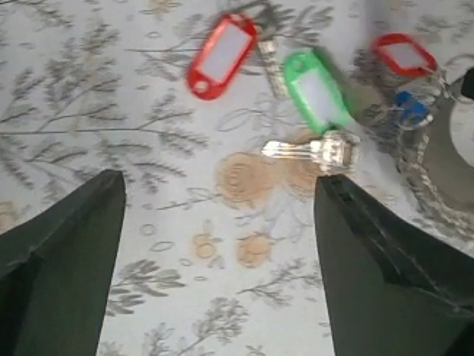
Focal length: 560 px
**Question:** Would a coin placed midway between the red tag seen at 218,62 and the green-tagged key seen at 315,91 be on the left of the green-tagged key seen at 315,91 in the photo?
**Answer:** Yes.

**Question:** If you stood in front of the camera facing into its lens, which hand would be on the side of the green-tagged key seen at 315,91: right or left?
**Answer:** Left.

